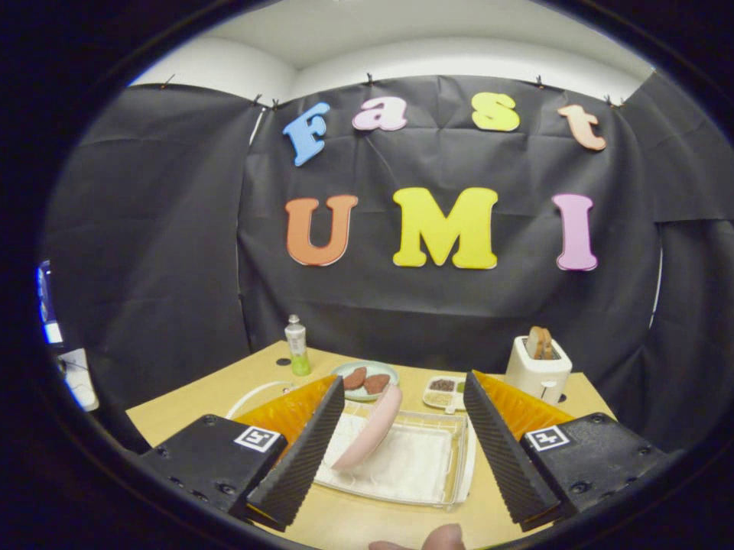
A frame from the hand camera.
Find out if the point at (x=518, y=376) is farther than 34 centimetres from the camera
Yes
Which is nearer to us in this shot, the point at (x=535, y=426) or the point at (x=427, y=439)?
point at (x=535, y=426)
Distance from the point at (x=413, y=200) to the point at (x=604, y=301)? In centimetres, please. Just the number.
81.7
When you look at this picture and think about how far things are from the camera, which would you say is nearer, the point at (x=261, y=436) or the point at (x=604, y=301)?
point at (x=261, y=436)
